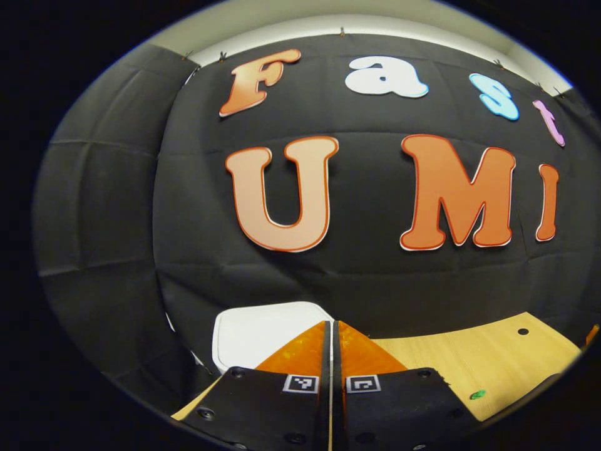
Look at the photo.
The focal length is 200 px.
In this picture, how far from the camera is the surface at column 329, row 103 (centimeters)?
47.4 cm.
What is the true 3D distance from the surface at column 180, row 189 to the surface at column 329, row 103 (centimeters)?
55.7 cm.
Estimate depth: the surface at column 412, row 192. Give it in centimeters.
43.0 cm.
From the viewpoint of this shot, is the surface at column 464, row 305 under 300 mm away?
No.
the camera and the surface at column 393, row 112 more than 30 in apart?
No.
